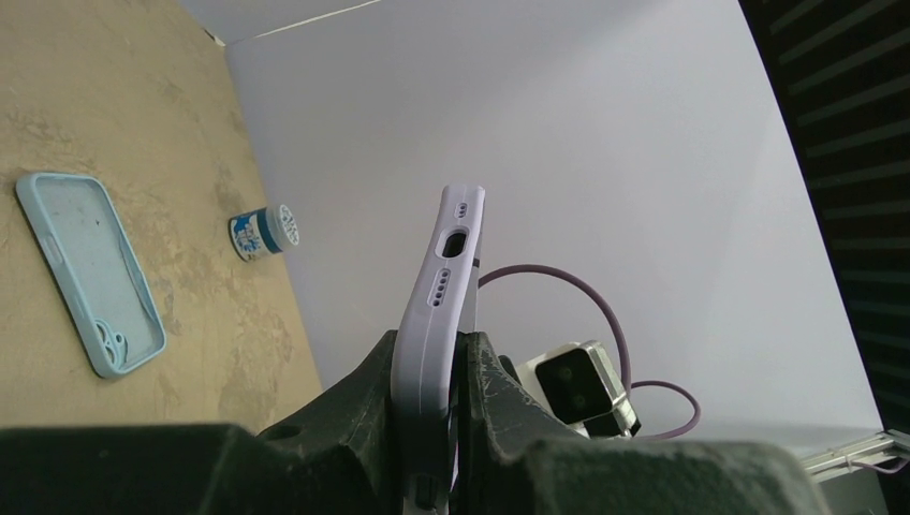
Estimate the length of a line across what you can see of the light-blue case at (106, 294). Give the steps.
True size ≈ 15.5 cm
Endpoints: (53, 173), (138, 365)
Size in pixels = √((138 − 53)² + (365 − 173)²) = 210 px
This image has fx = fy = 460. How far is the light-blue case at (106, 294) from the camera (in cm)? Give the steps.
Depth = focal length × true size ÷ size in pixels = 460 × 15.5 ÷ 210 = 34.0 cm
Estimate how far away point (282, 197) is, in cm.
80.4
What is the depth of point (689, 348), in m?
0.815
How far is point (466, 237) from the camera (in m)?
0.117
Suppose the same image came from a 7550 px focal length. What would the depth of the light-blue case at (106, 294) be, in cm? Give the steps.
Depth = focal length × true size ÷ size in pixels = 7550 × 15.5 ÷ 210 = 557.3 cm
